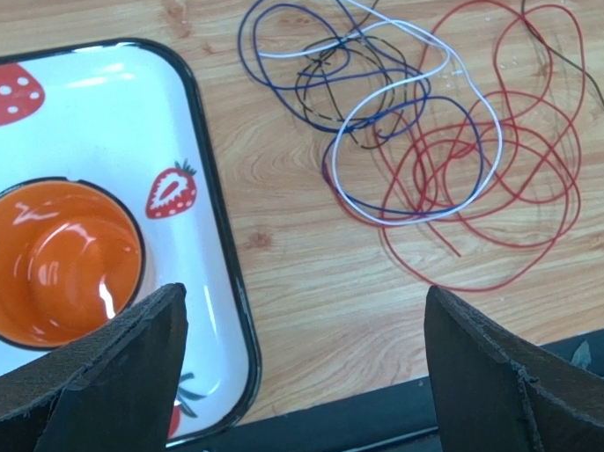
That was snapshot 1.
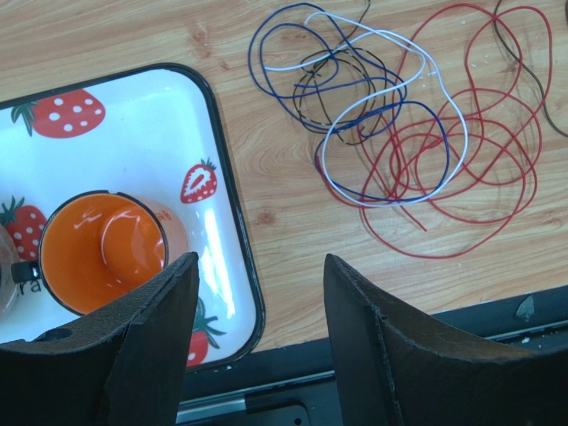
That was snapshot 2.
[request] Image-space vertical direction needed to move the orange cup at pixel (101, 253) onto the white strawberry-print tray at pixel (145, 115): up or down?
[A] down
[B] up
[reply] B
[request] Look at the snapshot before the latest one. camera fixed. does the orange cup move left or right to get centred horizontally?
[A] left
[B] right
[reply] B
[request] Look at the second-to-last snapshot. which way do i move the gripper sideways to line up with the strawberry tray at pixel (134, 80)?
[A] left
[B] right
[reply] A
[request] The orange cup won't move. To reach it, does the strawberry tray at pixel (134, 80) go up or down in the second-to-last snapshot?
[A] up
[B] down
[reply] B
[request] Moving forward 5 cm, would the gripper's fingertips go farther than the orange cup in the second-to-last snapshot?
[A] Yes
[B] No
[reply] B
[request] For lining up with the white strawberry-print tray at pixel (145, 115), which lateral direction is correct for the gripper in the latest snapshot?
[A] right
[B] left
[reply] B
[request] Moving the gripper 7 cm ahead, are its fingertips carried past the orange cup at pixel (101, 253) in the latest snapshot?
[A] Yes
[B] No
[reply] B
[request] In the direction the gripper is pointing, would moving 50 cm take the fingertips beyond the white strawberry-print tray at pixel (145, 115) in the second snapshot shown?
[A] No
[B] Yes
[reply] B
